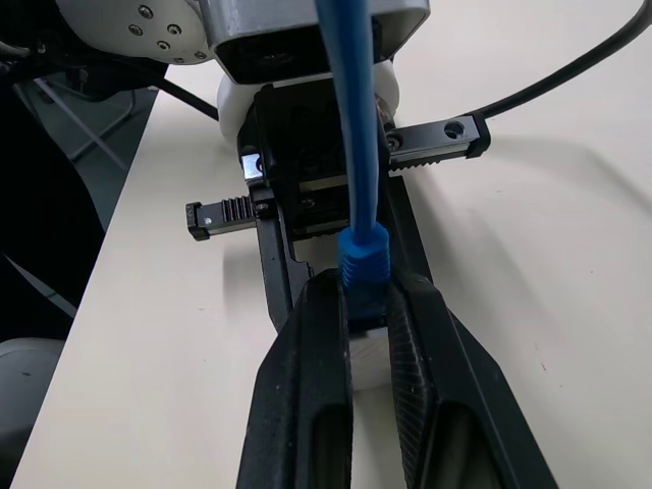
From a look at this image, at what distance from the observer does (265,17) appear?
7.7cm

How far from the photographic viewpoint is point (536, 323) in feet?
0.526

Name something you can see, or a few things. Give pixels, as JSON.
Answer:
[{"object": "thin light-blue cable", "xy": [351, 122]}]

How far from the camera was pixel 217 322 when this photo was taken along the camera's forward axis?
182 mm

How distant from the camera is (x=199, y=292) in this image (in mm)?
193

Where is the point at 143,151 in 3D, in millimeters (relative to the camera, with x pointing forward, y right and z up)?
(274, -124, 66)

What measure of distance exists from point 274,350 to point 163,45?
166 mm

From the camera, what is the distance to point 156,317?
7.52 inches

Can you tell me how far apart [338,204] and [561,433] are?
0.109 meters

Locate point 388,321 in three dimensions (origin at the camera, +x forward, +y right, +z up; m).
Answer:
(0.088, 0.014, -0.016)

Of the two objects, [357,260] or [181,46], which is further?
[181,46]

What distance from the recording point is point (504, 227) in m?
0.186

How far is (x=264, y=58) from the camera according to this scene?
3.68 inches

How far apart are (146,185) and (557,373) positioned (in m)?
0.239

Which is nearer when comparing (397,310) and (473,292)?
(397,310)

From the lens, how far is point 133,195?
24.9cm

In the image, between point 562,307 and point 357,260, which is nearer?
point 357,260

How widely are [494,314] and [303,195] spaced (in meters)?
0.095
